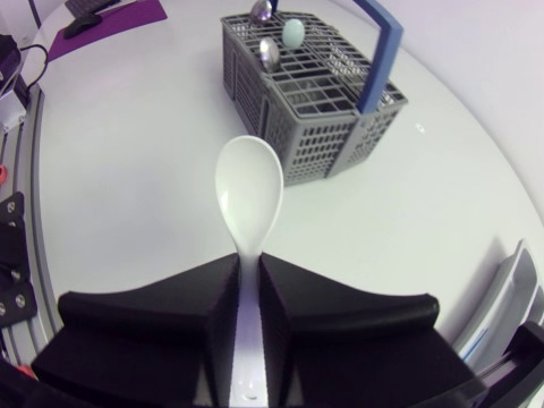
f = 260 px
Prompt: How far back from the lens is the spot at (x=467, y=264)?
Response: 29.5 centimetres

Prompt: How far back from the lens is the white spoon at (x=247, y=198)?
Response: 10.8 centimetres

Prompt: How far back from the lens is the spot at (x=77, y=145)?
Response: 29.4 centimetres

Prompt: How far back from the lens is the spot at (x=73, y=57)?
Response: 39.2 centimetres

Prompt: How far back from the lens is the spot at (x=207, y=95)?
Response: 36.2 centimetres

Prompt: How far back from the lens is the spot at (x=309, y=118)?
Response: 19.9 centimetres

